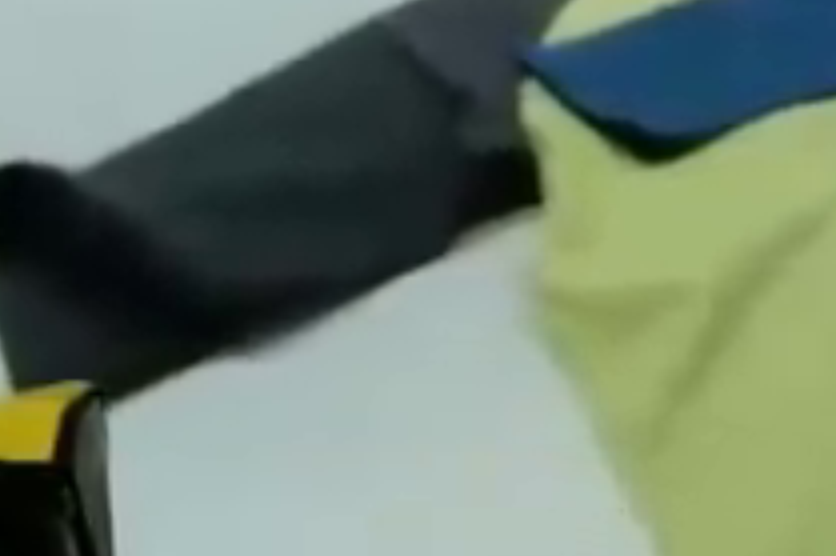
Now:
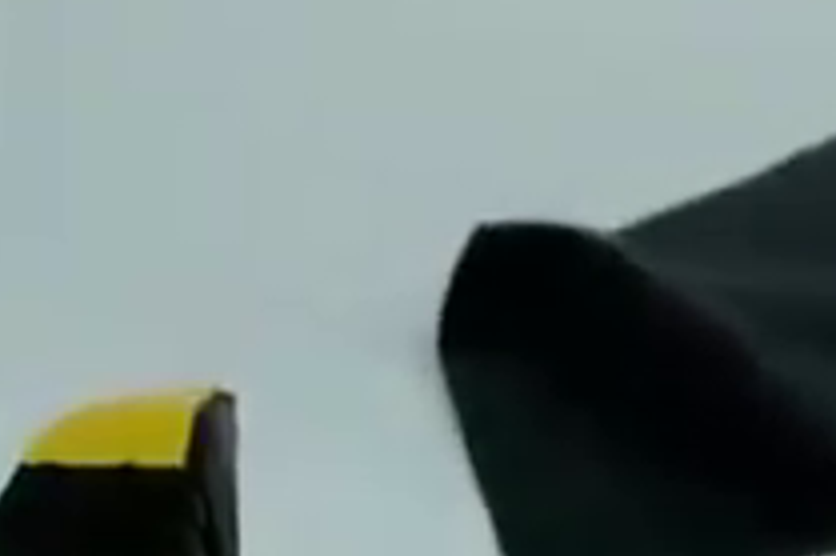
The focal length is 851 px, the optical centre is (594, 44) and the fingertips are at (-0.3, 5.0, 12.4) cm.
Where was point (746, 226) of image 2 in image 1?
[179, 142]
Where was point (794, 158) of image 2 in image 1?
[246, 86]
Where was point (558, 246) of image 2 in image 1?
[19, 176]
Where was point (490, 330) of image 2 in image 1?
out of view
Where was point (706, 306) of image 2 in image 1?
[126, 202]
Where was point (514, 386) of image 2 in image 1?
[35, 287]
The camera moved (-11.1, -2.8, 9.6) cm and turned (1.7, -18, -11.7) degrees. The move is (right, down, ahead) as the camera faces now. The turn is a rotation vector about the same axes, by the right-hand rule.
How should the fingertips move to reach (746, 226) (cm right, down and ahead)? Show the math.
Same point in image 1: (179, 142)
Lens distortion: too large to triangulate
Estimated depth ≈ 25.0 cm
Right of the camera ≈ 4.6 cm
Down from the camera ≈ 5.5 cm
From the fingertips = (right, down, depth) - fingertips = (4.6, 5.5, 25.0) - (-0.3, 5.0, 12.4) = (4.9, 0.5, 12.6) cm
Between the fingers? no
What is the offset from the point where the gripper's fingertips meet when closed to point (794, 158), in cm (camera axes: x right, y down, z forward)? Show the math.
Same point in image 1: (246, 86)
Lens distortion: too large to triangulate
Estimated depth ≈ 27.6 cm
Right of the camera ≈ 6.6 cm
Down from the camera ≈ 3.8 cm
From the fingertips = (right, down, depth) - fingertips = (6.6, 3.8, 27.6) - (-0.3, 5.0, 12.4) = (6.9, -1.2, 15.2) cm
Between the fingers? no
